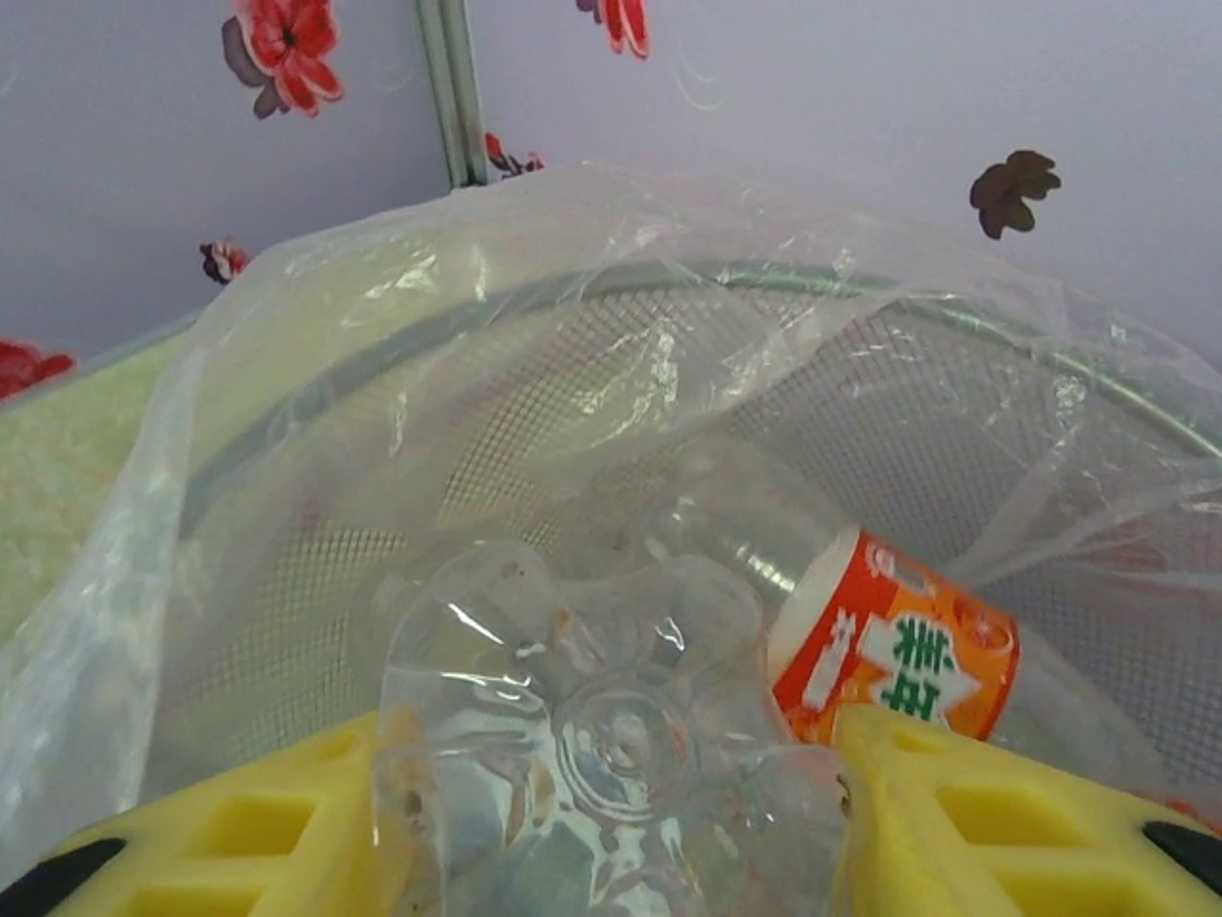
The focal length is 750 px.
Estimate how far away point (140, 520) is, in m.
0.124
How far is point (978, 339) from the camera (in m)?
0.184
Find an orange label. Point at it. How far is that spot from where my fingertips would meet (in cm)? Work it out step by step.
Where the fingertips would meet: at (630, 751), depth ≈ 9.3 cm
Orange label: at (902, 640), depth ≈ 13.8 cm
Forward = object depth − fingertip depth = 13.8 − 9.3 = 4.5 cm
Right of the fingertips ≈ 5.2 cm
Down from the fingertips ≈ -0.3 cm
Straight-line distance = √(forward² + right² + down²) = √(4.5² + 5.2² + (-0.3)²) = 6.9 cm
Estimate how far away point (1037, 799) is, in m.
0.067
